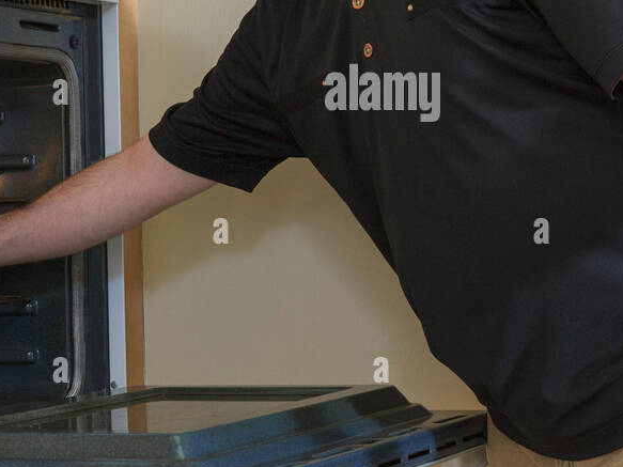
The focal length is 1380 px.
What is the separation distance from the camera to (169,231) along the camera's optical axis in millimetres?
2348

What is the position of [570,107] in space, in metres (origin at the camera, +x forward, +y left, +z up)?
(1.64, -0.31, 0.15)

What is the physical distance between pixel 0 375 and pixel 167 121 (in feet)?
1.57

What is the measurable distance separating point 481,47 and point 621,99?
0.18 meters

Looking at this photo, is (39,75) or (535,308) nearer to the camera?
(535,308)

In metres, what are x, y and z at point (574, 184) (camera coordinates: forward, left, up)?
(1.64, -0.31, 0.06)

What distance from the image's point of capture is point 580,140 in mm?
1639

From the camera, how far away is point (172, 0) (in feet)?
7.62

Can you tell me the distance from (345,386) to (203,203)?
49cm

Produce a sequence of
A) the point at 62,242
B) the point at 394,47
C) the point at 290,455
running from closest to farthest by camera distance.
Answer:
the point at 290,455, the point at 394,47, the point at 62,242

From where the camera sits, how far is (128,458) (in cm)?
137

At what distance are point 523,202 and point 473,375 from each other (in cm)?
24

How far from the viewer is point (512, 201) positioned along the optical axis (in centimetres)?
166

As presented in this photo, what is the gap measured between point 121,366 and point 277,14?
0.67m

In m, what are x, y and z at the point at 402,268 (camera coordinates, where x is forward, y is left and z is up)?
(1.78, -0.12, -0.05)

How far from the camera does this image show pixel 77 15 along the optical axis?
2.22 metres

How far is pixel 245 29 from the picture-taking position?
1.98m

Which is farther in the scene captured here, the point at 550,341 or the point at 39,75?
the point at 39,75

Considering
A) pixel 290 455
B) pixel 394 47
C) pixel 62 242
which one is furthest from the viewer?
pixel 62 242

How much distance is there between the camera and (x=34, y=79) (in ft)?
7.16

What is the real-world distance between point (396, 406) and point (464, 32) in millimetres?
475

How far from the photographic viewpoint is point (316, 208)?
2221 millimetres

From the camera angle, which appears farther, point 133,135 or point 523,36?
point 133,135
